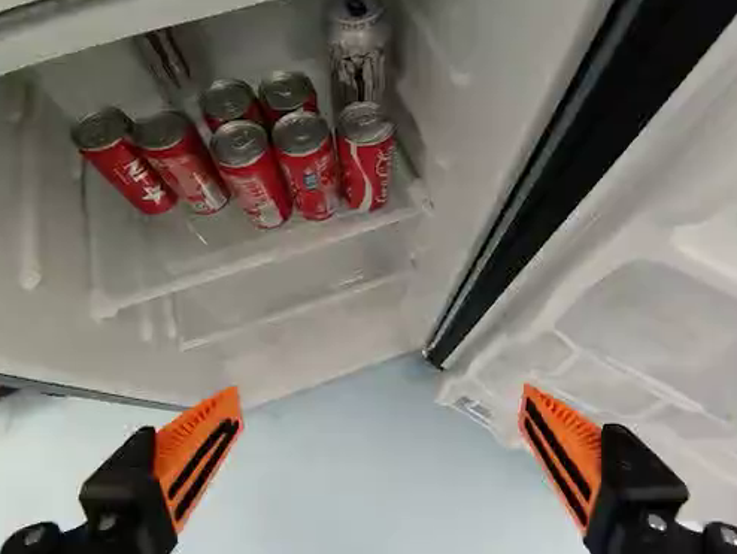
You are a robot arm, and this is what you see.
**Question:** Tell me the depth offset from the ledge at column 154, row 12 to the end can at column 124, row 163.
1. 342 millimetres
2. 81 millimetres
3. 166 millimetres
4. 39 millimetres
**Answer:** 3

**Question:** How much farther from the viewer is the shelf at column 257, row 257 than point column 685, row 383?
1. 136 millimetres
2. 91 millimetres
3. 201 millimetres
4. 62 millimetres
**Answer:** 3

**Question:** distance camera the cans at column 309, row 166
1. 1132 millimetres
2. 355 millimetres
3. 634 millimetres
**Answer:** 2

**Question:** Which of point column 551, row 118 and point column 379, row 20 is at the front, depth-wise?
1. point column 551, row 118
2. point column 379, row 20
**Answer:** 1

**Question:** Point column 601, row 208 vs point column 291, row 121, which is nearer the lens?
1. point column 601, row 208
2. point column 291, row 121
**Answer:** 1

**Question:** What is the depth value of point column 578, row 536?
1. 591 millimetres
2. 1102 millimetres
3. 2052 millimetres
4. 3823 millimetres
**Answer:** 1

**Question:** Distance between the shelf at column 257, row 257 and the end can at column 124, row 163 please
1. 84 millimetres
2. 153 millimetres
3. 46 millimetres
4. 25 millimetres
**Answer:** 2

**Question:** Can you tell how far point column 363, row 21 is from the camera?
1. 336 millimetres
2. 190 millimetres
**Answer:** 1

